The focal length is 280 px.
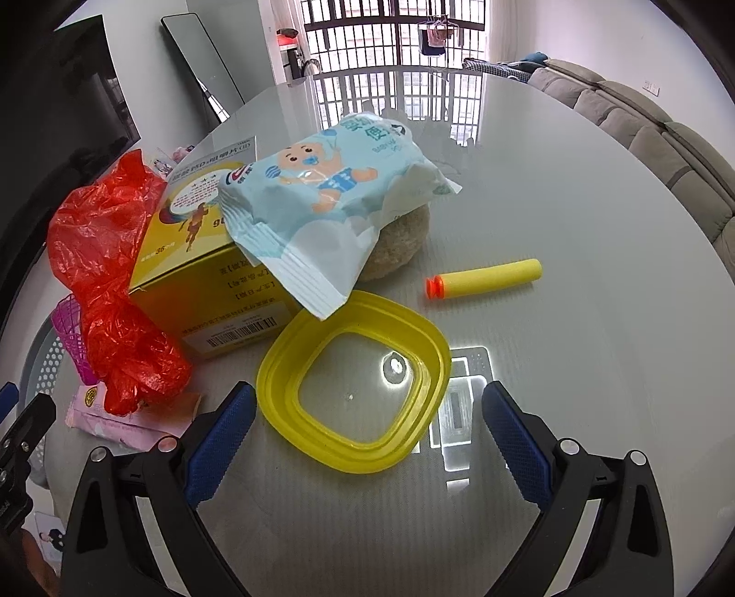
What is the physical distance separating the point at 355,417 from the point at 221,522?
88mm

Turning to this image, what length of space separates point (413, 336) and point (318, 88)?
0.679m

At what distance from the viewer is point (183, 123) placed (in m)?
1.178

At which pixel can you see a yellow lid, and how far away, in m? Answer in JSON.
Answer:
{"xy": [354, 386], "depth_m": 0.127}

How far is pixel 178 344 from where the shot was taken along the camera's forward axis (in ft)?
0.379

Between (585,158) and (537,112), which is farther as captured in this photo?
(537,112)

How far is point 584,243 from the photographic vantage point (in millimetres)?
172

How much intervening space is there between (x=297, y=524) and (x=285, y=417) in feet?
0.164

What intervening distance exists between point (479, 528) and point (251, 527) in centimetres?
10.1

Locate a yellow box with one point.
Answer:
[206, 284]

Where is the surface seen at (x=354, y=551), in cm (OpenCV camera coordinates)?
(-0.5, 10.0, 8.7)

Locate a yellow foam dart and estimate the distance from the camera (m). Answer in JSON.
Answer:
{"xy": [486, 273], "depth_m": 0.142}

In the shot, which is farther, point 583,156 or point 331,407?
point 583,156

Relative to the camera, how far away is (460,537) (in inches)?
3.40

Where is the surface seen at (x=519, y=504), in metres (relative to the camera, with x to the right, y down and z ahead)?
(0.067, 0.084, 0.090)

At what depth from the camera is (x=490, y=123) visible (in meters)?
0.313

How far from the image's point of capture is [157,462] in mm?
54

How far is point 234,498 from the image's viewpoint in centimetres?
10.1

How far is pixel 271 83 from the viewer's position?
58.92 inches

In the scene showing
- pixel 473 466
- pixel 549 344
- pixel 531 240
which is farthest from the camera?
pixel 531 240
